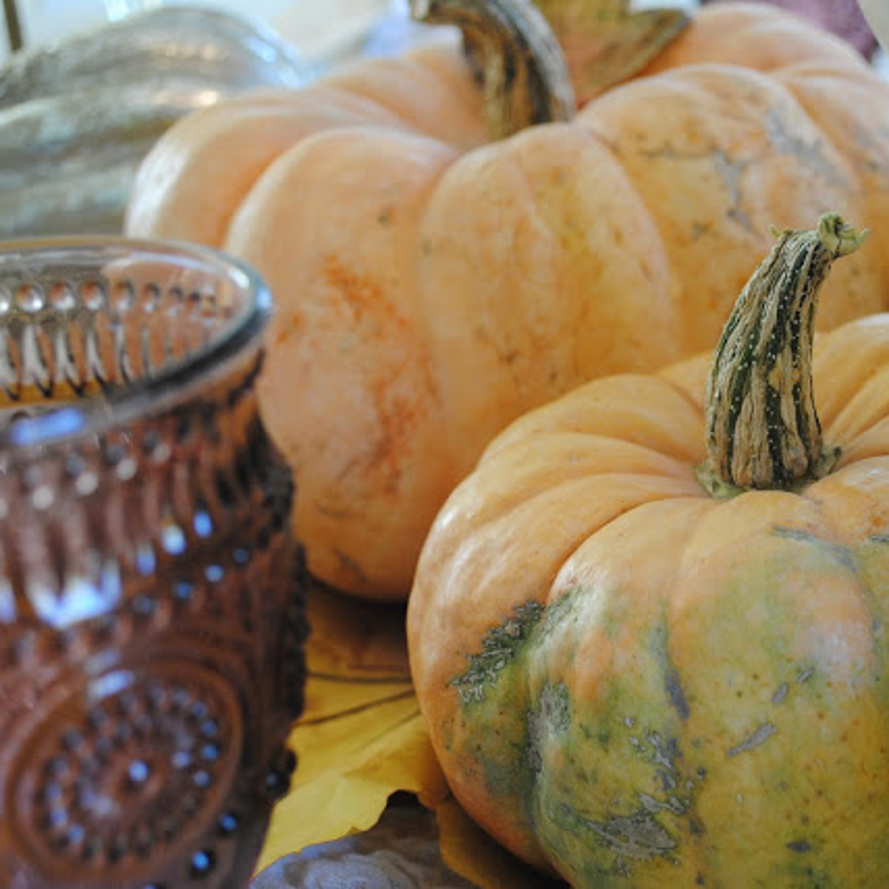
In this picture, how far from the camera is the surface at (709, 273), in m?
0.518m.
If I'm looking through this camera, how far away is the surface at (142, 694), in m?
0.315m.
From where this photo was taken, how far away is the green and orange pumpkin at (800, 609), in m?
0.376m.
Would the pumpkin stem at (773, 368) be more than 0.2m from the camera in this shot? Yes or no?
Yes.
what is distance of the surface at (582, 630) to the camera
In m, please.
0.395m.
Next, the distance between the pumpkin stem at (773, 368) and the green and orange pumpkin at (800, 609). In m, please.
0.058m.
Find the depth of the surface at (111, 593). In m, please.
0.307m.
